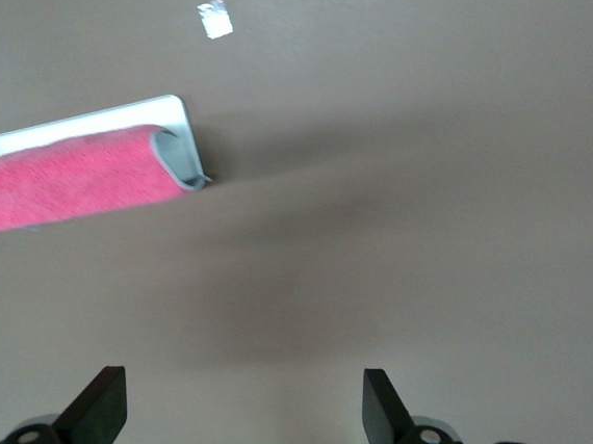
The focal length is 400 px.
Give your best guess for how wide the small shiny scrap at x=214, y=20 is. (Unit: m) The width of the small shiny scrap at x=214, y=20 is 0.028 m.
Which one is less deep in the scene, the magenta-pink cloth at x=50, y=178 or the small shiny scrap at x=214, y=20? Weighing the magenta-pink cloth at x=50, y=178 against the small shiny scrap at x=214, y=20 for camera distance, the nearer is the magenta-pink cloth.
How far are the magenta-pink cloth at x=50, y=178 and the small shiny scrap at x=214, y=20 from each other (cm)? Going straight from the magenta-pink cloth at x=50, y=178 to the small shiny scrap at x=214, y=20 covers 22.0 cm.
